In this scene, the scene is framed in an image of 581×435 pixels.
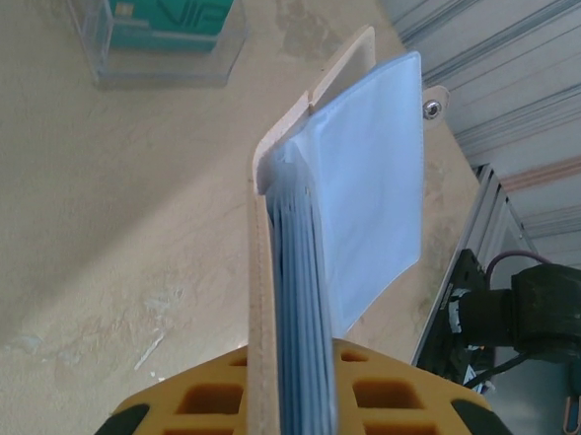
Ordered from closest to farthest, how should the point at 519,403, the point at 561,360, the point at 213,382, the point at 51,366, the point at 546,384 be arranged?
1. the point at 213,382
2. the point at 51,366
3. the point at 561,360
4. the point at 519,403
5. the point at 546,384

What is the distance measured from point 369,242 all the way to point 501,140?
1.931ft

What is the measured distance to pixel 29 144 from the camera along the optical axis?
0.216m

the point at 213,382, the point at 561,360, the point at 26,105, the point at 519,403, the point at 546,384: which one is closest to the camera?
the point at 213,382

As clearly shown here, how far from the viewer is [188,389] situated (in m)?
0.071

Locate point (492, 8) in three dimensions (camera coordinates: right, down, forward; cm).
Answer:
(28.0, -28.9, 52.3)

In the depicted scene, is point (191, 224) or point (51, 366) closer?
point (51, 366)

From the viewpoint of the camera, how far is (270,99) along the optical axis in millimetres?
349

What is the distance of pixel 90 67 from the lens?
0.248 m

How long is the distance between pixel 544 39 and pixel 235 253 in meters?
0.522

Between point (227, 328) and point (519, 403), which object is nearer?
point (227, 328)

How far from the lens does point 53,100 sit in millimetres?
230

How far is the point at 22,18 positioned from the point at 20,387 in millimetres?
209

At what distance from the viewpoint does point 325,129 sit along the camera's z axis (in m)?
0.099

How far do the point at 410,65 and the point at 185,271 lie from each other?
7.74 inches

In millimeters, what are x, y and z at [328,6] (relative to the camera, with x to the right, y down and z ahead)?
(45, -248, 447)

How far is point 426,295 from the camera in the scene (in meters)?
0.440

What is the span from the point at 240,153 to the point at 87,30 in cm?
13.2

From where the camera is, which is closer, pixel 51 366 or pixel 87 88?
pixel 51 366

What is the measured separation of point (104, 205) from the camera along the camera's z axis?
23.5 cm

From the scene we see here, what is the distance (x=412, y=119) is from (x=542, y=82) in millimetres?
547

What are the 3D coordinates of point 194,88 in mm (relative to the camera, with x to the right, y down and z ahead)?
(-74, -100, 298)

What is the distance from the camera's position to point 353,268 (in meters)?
0.138
